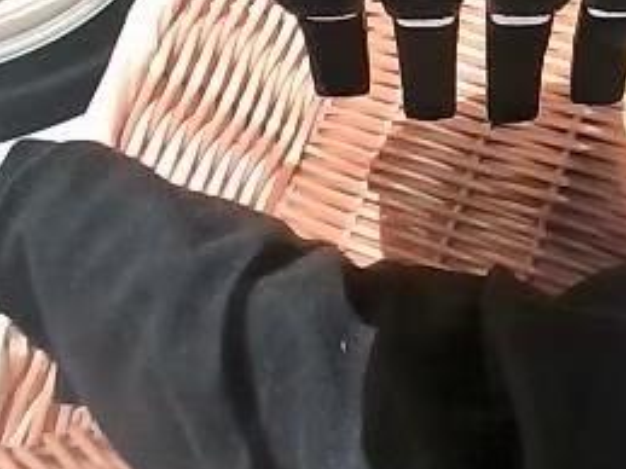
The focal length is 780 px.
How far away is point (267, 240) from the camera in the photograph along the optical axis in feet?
0.770

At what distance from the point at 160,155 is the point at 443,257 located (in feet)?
0.379

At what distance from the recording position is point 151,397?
242 mm

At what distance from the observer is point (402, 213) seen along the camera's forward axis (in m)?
0.330

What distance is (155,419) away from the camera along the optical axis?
0.803 feet

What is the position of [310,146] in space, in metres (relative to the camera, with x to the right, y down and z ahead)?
(0.000, -0.039, 0.349)

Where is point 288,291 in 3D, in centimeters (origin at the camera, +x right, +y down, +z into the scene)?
(-0.6, 1.5, 22.2)

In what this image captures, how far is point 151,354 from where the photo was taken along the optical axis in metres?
0.239

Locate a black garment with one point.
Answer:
(291, 424)

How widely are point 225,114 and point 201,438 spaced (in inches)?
5.42

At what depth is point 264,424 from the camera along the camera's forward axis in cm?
22.0

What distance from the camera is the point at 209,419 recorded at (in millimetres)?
227

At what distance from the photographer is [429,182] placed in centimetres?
32.9
